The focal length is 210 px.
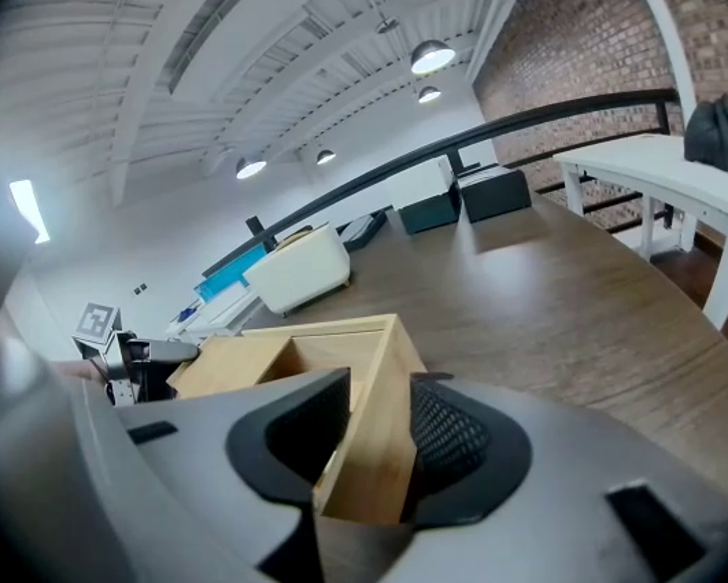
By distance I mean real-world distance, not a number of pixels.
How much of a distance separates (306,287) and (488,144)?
6.559 m

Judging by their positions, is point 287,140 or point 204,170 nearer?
point 204,170

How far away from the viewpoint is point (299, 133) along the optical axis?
13.578 feet

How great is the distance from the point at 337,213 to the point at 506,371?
665.1 centimetres

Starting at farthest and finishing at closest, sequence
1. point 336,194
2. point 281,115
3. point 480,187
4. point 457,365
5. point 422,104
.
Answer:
point 422,104, point 281,115, point 336,194, point 480,187, point 457,365

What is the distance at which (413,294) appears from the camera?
306 millimetres

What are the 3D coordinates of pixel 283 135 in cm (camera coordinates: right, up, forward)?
(-213.6, 390.1, 424.0)

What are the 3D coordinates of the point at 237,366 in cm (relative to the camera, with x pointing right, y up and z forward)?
(-14.0, -8.5, 20.8)

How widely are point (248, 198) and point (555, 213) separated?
18.558 feet

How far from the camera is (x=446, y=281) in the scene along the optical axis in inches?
11.38

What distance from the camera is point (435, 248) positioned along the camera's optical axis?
0.398m

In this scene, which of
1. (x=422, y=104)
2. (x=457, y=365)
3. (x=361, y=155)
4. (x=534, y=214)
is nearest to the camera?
(x=457, y=365)

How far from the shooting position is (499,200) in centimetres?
36.0

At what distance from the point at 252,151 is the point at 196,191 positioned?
74.43 inches

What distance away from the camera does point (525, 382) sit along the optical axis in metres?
0.125

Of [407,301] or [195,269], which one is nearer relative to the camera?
[407,301]

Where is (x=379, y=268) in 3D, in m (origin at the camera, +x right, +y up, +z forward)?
(0.033, 0.052, 0.457)

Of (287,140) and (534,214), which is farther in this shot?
(287,140)

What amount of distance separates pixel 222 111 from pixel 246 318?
3676 millimetres

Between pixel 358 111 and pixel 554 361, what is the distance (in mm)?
6700

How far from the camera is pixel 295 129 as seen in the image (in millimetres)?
4091

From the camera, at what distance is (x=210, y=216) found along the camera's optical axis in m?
3.636

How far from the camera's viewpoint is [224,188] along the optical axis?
3854 millimetres
